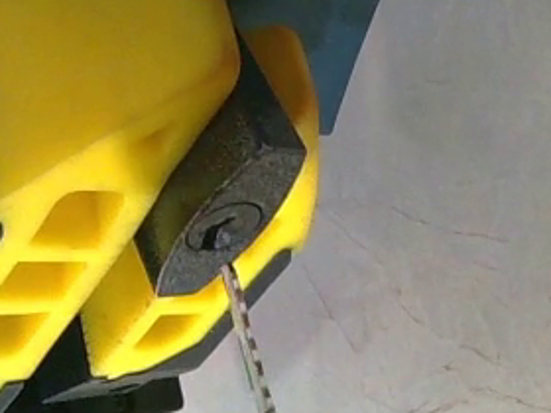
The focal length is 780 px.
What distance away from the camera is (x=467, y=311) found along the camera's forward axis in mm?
176

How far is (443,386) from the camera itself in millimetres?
181

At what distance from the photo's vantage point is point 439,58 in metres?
0.190

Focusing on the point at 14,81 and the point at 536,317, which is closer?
the point at 14,81

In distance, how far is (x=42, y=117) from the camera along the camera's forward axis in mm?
87

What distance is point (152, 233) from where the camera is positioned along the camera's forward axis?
102 mm

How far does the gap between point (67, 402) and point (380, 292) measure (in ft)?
0.307

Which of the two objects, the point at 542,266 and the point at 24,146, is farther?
the point at 542,266

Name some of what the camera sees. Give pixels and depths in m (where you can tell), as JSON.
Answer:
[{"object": "slim grey metal key", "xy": [262, 392]}, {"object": "tiny dark-bodied padlock", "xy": [248, 168], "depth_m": 0.092}]

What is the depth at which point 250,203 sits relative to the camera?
99 mm

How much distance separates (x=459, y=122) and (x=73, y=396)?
0.346 feet

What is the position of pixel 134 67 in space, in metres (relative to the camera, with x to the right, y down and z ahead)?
(-0.016, -0.016, 0.089)

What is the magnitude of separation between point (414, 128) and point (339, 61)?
0.182 feet

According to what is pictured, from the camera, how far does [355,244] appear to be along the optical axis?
0.217 metres

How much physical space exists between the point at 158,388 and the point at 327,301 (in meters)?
0.078

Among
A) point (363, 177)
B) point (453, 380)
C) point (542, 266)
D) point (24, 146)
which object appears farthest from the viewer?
point (363, 177)

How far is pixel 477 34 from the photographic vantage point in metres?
0.179

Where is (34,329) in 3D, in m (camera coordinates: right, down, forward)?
(-0.034, 0.017, 0.109)
